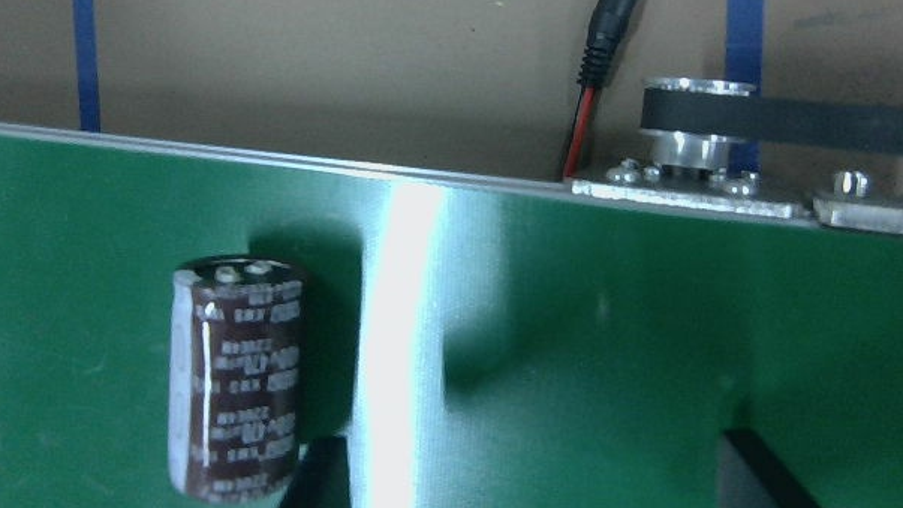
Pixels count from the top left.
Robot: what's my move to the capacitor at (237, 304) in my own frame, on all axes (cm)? 6.8 cm left, 3.4 cm up, 0.4 cm forward
